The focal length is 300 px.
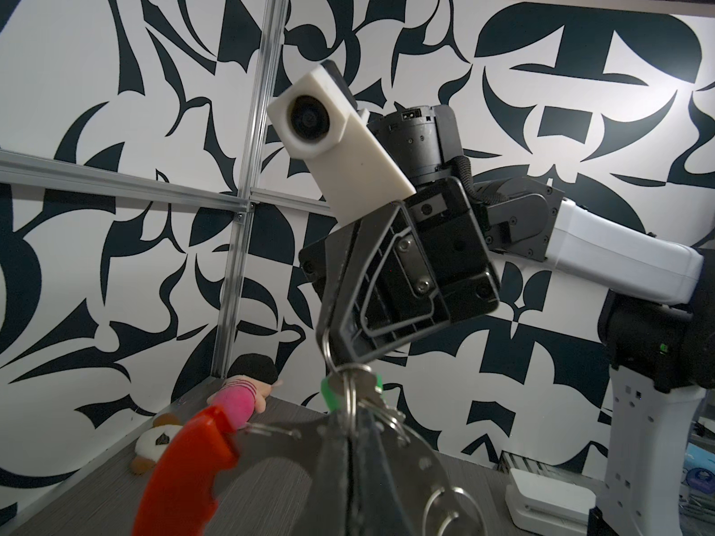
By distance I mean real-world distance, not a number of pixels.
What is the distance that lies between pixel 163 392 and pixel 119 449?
12.1cm

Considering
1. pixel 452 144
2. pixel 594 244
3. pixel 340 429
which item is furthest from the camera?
pixel 594 244

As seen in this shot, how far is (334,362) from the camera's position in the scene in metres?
0.100

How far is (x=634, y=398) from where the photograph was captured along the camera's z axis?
35.6cm

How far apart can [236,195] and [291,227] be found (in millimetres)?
156

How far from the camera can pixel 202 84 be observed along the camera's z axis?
1.805ft

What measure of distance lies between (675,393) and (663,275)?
12.8 cm

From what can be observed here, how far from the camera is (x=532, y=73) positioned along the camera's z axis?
644mm

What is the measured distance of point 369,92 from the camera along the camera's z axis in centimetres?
70.0

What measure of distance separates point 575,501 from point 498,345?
27.4 centimetres

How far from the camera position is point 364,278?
0.121 meters

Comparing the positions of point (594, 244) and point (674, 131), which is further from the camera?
point (674, 131)

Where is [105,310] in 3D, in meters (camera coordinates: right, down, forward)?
(-0.404, 0.062, 0.468)

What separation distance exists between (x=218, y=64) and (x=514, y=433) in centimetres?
99.1

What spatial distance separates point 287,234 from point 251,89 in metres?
0.337

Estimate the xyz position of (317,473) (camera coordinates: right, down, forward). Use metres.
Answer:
(-0.009, 0.044, 0.070)

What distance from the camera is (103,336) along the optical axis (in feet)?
1.552

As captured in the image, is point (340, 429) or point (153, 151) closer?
point (340, 429)

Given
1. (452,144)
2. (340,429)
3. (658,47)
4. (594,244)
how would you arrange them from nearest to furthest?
1. (340,429)
2. (452,144)
3. (594,244)
4. (658,47)

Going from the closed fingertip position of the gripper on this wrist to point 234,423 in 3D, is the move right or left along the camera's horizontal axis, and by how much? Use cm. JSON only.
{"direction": "left", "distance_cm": 3.9}

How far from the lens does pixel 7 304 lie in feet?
1.125

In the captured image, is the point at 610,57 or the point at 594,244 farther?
the point at 610,57

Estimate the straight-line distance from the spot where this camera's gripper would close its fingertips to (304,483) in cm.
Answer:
52.7

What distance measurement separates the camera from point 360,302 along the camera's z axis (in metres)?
0.115

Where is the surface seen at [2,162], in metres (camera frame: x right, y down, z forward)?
(-0.360, -0.099, 0.288)

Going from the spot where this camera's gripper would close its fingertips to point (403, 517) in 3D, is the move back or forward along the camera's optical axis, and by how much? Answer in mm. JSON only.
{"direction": "back", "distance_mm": 35}

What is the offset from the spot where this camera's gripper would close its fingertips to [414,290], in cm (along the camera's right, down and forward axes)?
(3.3, -3.7, 5.8)
